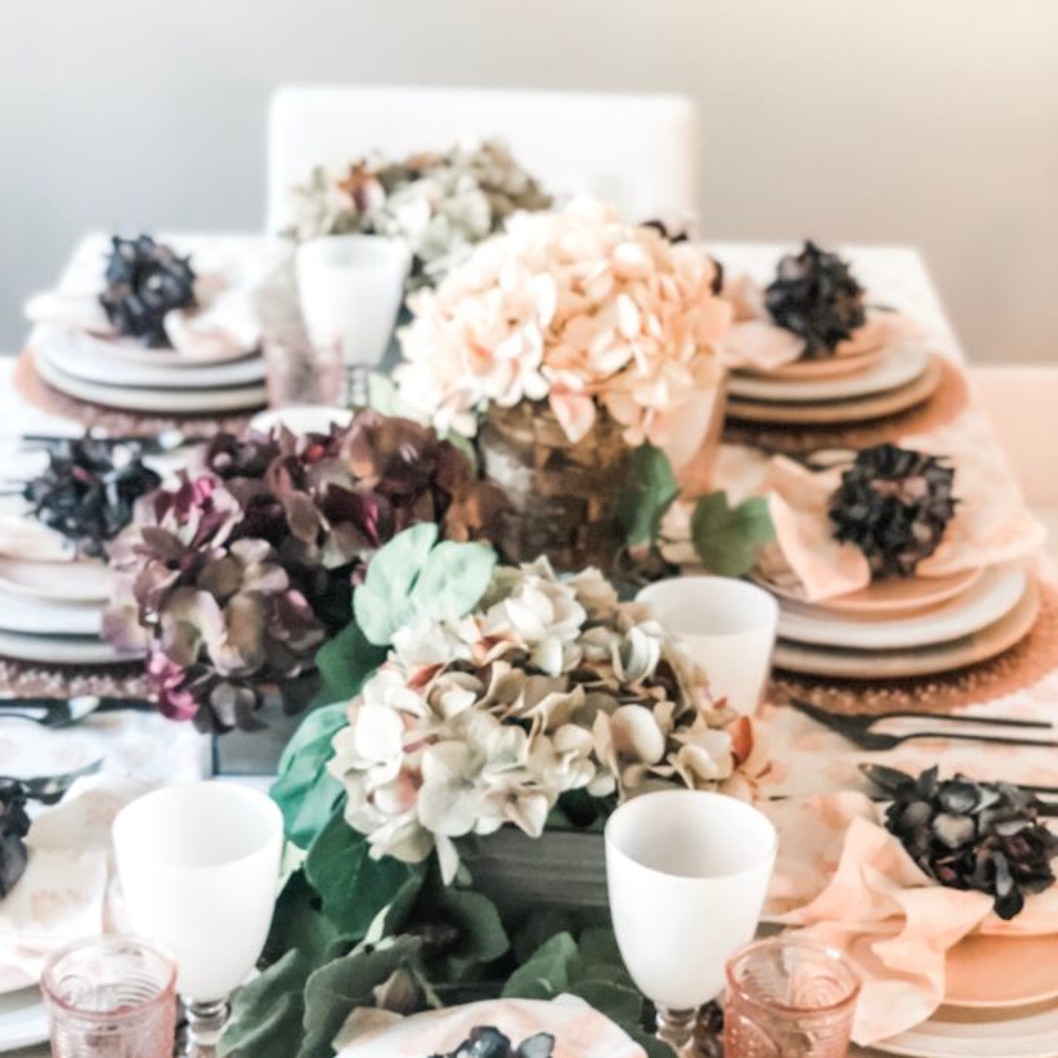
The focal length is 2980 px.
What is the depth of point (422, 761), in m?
1.78
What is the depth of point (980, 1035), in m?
1.86
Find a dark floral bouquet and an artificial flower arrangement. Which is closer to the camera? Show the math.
Dark floral bouquet: at (273, 558), depth ≈ 199.1 cm
Artificial flower arrangement: at (462, 775), depth ≈ 178.8 cm
Comparison: 178.8 < 199.1
Answer: artificial flower arrangement
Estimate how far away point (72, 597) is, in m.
2.37
